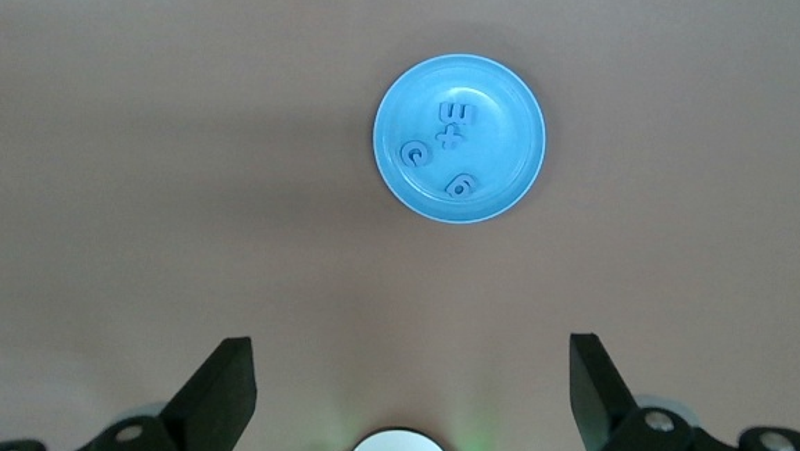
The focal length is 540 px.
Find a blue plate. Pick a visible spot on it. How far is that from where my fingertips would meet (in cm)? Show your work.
Where the fingertips would meet: pixel (411, 344), depth ~ 16.4 cm
Blue plate: pixel (461, 125), depth ~ 63.0 cm
Forward = object depth - fingertip depth = 63.0 - 16.4 = 46.6 cm
Right of the fingertips ~ 2.7 cm
Down from the fingertips ~ -8.7 cm
Distance = sqrt(forward**2 + right**2 + down**2) = sqrt(46.6**2 + 2.7**2 + (-8.7)**2) = 47.5 cm
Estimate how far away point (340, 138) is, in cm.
64.3
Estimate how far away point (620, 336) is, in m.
0.68
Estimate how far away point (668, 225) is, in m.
0.65
